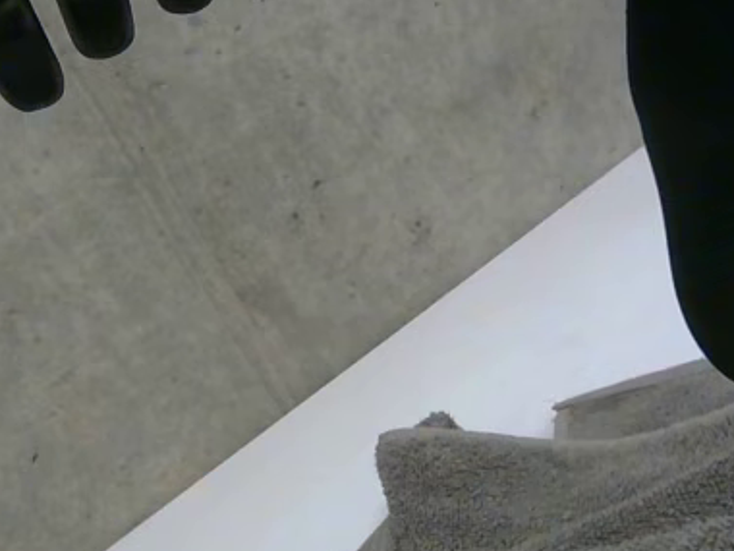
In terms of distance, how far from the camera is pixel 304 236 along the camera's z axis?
72.4 centimetres

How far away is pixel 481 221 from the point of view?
824 mm

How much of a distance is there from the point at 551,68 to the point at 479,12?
0.11 metres

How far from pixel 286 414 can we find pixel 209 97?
0.984 feet

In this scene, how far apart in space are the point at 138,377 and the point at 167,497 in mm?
108

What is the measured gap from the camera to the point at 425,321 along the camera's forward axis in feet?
2.44

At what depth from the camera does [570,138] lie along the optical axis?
2.920 feet

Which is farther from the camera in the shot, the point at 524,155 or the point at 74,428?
the point at 524,155

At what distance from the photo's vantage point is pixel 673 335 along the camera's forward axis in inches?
18.83

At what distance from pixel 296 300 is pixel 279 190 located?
105 mm

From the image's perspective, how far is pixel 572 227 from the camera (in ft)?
2.56

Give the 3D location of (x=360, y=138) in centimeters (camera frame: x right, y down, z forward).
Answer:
(-0.8, -13.7, 75.7)

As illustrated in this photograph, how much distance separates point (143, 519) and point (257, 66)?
0.42 metres

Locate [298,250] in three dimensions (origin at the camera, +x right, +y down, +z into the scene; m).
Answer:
(-0.066, -0.024, 0.720)

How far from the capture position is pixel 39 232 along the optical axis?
1.999 ft

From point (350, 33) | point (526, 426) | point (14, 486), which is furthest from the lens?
point (350, 33)

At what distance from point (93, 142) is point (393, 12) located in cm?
33.7

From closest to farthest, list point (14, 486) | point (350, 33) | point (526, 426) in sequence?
point (526, 426), point (14, 486), point (350, 33)

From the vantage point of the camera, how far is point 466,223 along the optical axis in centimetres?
81.4

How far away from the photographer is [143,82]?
655 millimetres

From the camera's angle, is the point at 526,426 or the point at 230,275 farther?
the point at 230,275

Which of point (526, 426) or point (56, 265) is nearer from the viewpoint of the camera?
point (526, 426)

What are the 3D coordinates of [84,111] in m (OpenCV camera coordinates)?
(-0.240, -0.139, 0.630)
